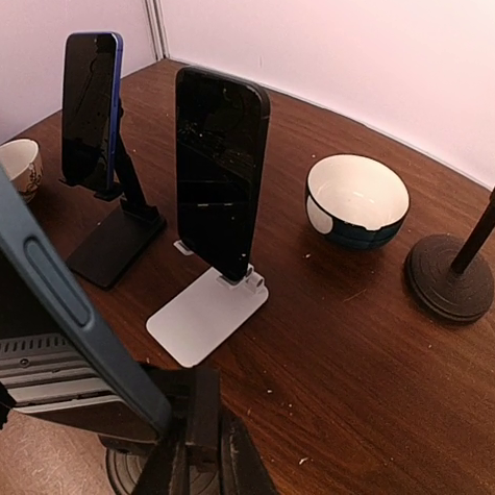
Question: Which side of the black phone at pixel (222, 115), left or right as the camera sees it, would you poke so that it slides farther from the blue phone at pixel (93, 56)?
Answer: left

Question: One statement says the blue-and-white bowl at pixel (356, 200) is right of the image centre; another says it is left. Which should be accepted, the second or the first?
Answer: the first

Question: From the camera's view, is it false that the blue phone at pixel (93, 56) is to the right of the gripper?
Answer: yes

